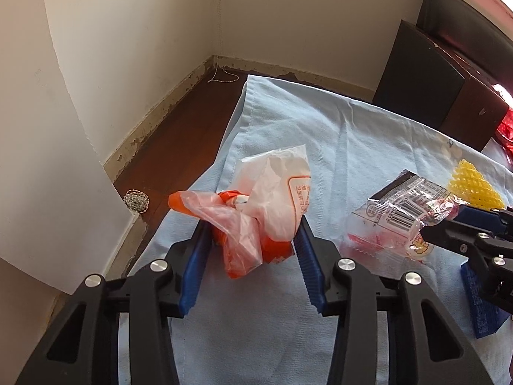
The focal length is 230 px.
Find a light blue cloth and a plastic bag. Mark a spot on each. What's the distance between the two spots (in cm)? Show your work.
Light blue cloth: at (254, 336), depth ≈ 9.5 cm
Plastic bag: at (254, 218), depth ≈ 9.9 cm
Offset in the image plane ≈ 6.6 cm
Depth offset = 9.9 − 9.5 = 0.4 cm
Total distance = √(offset in the image plane² + depth offset²) = √(6.6² + 0.4²) = 6.6 cm
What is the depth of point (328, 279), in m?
0.071
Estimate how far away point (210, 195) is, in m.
0.106
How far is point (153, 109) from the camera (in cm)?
84.7
